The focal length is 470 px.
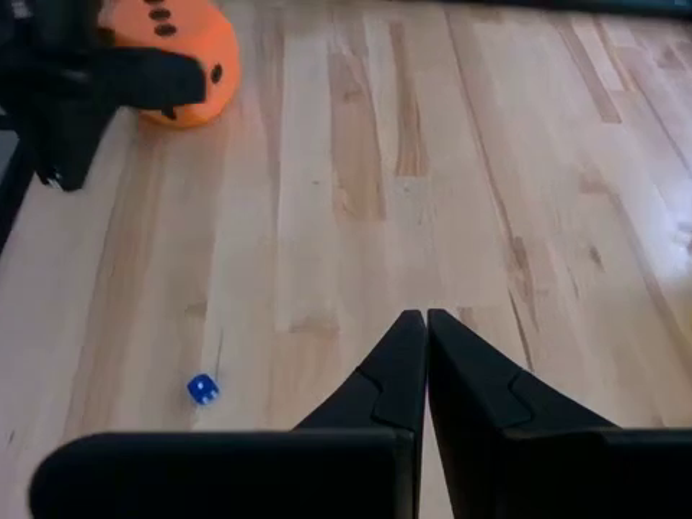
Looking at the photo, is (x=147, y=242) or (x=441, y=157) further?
(x=441, y=157)

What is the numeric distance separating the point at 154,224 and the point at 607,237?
0.369m

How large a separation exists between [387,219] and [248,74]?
21.2cm

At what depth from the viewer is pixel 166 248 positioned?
14.02 inches

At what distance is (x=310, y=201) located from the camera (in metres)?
0.387

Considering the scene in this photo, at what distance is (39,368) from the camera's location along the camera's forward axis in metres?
0.306

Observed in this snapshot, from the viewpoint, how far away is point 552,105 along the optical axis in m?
0.473

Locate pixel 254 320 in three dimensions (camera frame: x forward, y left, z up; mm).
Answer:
(330, 62, -42)

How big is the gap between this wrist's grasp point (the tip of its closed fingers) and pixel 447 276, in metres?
0.255

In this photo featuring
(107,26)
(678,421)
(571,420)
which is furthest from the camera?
(107,26)

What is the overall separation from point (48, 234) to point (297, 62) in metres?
0.275

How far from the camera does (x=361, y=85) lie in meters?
0.468

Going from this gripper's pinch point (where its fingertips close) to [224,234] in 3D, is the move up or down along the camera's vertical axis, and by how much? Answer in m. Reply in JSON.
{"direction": "up", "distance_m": 0.038}

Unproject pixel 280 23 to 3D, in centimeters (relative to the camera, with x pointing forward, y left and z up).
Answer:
(51.6, 7.0, 25.6)

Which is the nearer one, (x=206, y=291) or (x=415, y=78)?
(x=206, y=291)

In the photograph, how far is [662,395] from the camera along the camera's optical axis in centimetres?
31.4

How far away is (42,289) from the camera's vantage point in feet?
1.093

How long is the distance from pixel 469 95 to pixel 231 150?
0.244 metres

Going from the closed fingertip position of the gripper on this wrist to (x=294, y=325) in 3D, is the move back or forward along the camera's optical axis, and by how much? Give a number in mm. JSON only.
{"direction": "forward", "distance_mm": 222}

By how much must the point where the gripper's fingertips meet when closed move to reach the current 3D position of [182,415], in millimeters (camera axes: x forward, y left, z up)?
(187, 119, -76)

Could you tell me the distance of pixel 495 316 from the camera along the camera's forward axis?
1.117 ft

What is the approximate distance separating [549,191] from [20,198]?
0.428 metres

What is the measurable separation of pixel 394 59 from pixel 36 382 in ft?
1.380

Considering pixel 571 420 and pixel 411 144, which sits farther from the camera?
pixel 411 144

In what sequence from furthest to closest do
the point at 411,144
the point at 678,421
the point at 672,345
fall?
1. the point at 411,144
2. the point at 672,345
3. the point at 678,421

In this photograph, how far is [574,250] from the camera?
1.235 ft

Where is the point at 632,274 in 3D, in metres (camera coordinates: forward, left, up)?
(0.366, -0.237, -0.012)
